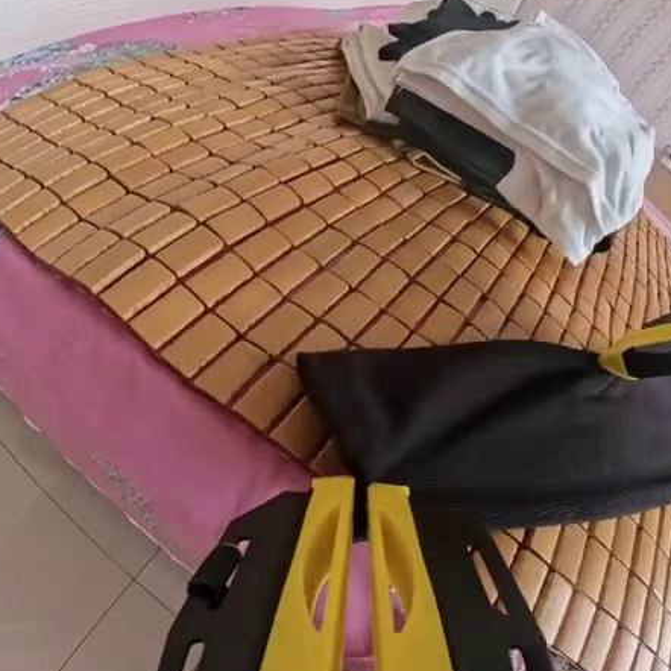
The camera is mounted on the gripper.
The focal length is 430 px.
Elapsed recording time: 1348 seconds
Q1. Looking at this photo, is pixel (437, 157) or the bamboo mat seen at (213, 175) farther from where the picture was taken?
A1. Pixel (437, 157) is further.

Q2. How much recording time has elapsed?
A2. 1348 seconds

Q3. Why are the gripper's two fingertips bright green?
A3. They're actually yellow.

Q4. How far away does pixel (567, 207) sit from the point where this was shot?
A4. It's roughly 41.2 cm from the lens.

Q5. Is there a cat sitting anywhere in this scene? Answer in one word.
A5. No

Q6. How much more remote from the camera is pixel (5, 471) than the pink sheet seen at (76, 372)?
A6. The gap is 43.0 cm.

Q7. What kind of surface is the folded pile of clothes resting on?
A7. A tan mat of small tiles

